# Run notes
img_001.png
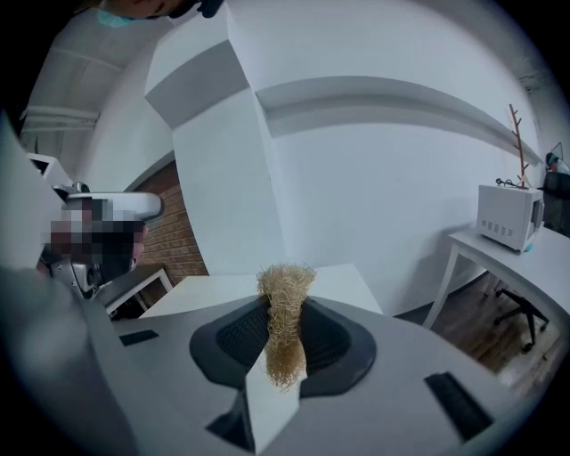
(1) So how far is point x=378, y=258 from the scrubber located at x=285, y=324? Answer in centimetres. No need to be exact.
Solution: 74 centimetres
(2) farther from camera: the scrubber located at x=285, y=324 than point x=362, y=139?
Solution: nope
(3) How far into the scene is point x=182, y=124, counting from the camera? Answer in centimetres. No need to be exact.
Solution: 40 centimetres
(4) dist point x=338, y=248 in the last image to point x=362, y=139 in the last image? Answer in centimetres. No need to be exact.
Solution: 53 centimetres
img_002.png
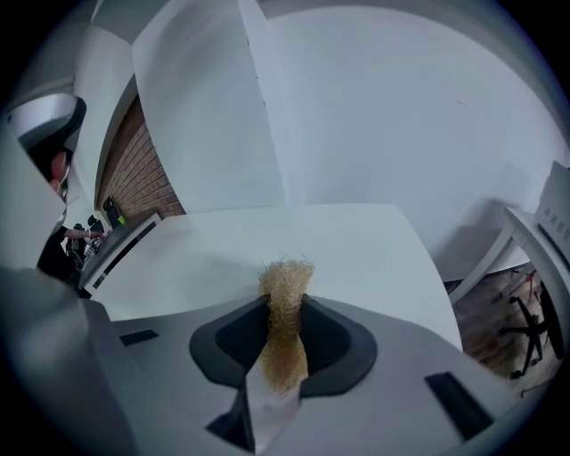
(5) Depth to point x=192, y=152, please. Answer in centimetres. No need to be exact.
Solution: 28 centimetres
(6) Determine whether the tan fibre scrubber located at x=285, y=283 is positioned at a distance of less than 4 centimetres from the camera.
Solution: nope
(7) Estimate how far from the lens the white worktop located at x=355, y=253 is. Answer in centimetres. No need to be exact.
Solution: 18 centimetres
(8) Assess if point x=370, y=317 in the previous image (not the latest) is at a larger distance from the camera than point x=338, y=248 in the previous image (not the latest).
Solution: nope
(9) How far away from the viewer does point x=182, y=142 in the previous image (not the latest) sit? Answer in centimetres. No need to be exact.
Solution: 42 centimetres
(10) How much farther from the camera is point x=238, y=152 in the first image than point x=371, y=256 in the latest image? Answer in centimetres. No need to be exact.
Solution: 25 centimetres
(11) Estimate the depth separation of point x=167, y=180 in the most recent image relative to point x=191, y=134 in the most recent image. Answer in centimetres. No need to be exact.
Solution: 35 centimetres
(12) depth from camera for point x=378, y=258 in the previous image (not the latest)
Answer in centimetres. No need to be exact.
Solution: 63 centimetres
